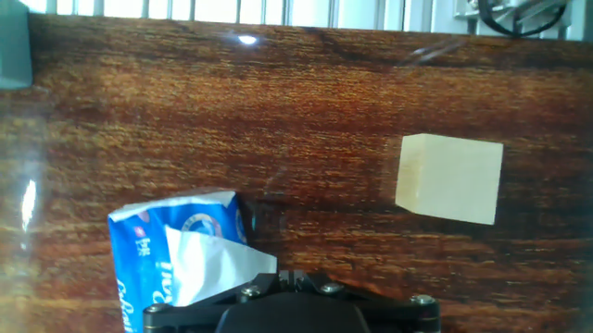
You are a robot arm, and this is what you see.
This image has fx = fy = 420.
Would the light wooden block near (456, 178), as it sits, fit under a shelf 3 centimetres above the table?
Nope
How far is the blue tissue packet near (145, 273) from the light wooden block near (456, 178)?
24.5 centimetres
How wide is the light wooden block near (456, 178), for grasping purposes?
7.6 centimetres
